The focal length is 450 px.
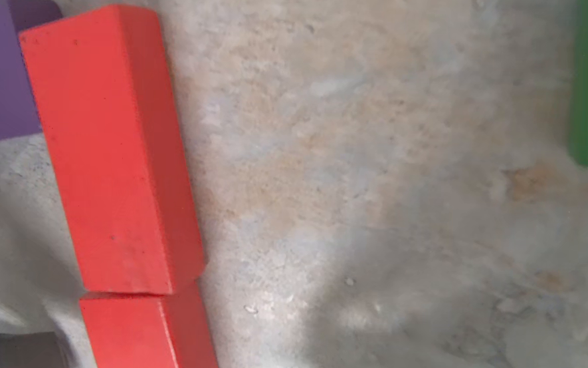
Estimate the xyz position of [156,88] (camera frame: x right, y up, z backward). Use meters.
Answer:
(-0.032, 0.020, -0.102)

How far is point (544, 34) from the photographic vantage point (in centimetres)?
7.9

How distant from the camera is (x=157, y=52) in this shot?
0.103 m

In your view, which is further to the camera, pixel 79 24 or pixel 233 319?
pixel 233 319

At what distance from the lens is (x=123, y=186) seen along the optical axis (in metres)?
0.102

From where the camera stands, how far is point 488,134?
86mm

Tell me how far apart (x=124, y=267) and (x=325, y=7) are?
73mm

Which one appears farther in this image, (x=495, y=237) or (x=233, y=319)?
(x=233, y=319)

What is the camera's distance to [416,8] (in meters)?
0.087

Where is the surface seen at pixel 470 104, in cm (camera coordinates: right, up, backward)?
(3.4, 1.4, -8.6)

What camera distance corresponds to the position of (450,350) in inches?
3.92

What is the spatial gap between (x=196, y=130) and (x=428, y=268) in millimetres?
63

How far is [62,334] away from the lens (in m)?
0.149

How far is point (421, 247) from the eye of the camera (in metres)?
0.097

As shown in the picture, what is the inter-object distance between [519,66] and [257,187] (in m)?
0.060

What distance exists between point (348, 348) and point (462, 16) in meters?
0.073

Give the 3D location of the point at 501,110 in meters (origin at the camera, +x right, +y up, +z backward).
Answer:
(0.039, 0.013, -0.084)

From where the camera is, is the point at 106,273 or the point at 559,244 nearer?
the point at 559,244

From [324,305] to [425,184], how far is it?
0.122 ft

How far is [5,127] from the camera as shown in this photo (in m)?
0.111

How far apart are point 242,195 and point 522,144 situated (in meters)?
0.062
